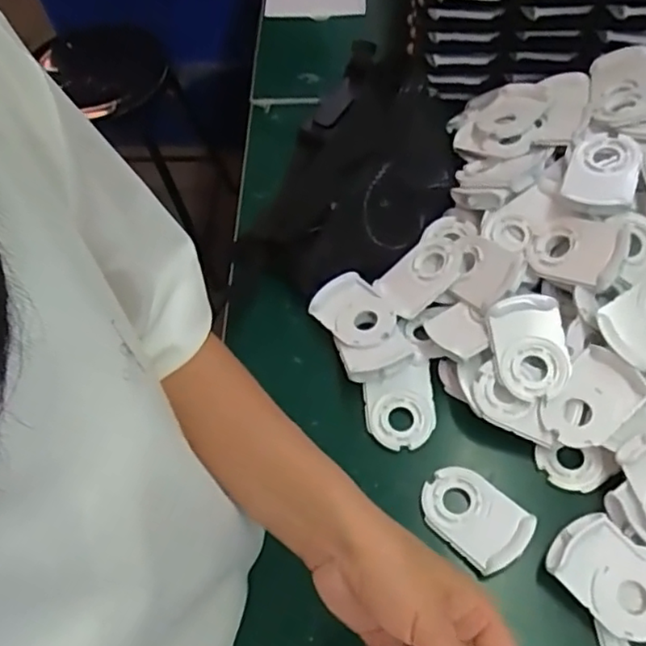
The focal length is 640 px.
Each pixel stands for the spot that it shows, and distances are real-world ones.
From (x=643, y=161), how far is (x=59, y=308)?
477 mm

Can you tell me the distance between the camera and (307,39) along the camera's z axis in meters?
0.816

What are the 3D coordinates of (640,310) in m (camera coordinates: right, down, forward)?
(0.248, -0.010, 0.496)

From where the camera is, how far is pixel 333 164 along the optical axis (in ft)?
2.096

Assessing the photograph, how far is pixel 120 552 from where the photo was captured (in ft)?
0.851

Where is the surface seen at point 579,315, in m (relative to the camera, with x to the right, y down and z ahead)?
(0.208, -0.006, 0.515)

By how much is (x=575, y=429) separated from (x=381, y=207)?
27.6 centimetres

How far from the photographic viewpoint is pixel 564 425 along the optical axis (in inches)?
19.37

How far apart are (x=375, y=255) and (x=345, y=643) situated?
12.89 inches

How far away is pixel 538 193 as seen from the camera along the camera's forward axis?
1.844 ft

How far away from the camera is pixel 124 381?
10.43 inches

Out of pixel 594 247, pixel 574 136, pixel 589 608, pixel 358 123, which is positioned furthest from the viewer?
pixel 358 123

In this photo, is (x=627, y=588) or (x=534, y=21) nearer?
(x=627, y=588)

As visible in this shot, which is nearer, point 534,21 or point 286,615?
point 286,615

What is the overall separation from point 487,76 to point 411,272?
25.6cm

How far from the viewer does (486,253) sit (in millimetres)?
556

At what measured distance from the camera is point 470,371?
1.701ft

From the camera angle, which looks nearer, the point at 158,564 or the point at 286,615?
the point at 158,564

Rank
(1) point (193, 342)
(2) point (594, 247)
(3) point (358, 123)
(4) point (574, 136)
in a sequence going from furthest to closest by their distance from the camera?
(3) point (358, 123) > (4) point (574, 136) > (2) point (594, 247) > (1) point (193, 342)

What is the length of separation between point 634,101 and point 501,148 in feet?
0.396

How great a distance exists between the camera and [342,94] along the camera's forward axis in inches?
28.07

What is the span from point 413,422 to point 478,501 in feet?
0.264

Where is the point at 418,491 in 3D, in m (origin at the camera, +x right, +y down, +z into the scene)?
(0.076, 0.133, 0.503)
